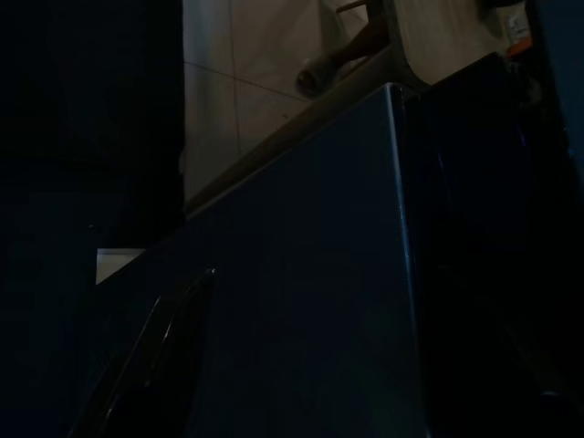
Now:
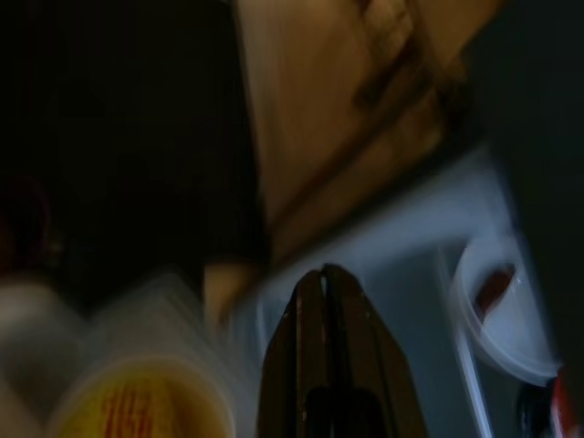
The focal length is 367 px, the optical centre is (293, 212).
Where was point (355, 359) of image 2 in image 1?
on the gripper
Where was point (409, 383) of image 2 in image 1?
on the gripper
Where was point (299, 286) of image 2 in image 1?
on the gripper
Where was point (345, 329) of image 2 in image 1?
on the gripper
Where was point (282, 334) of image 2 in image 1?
on the gripper
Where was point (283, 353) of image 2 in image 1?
on the gripper
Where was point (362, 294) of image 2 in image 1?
on the gripper
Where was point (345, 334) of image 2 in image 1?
on the gripper
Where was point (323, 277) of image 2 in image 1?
on the gripper
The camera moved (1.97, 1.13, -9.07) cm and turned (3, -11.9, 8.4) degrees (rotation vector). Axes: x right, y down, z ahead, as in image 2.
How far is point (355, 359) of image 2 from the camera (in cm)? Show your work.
In image 1: it moves with the camera, so can't triangulate
Depth by eye ≈ 7.0 cm
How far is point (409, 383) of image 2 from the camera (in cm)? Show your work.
In image 1: it moves with the camera, so can't triangulate
Depth by eye ≈ 7.0 cm
